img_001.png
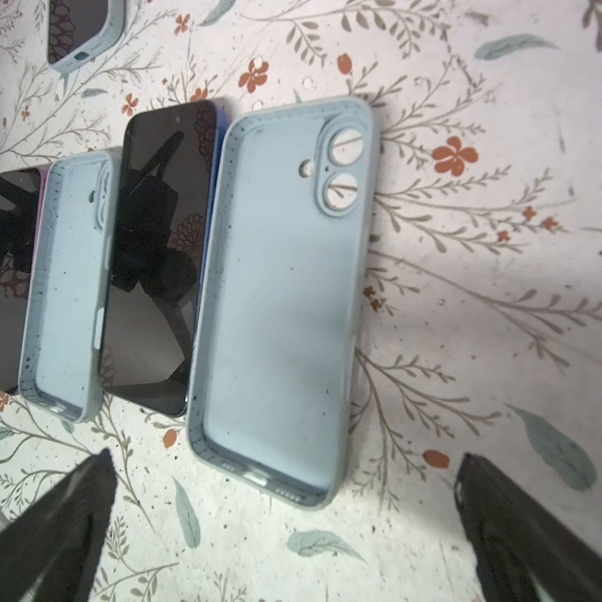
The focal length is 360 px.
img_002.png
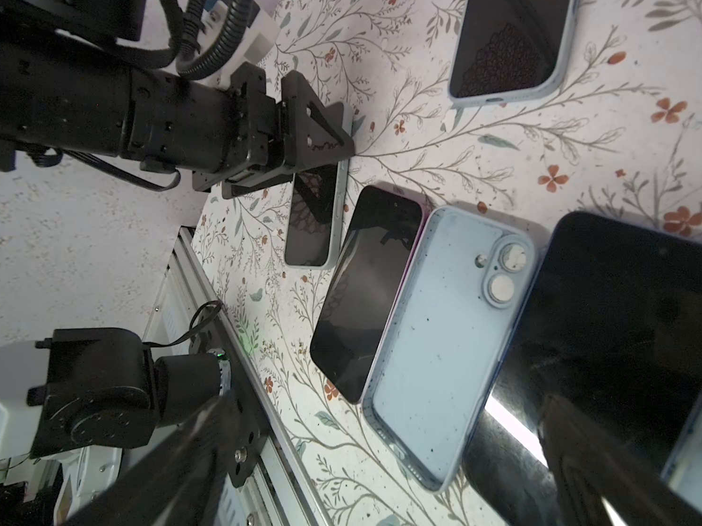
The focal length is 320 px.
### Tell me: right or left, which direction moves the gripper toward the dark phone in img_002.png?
Right.

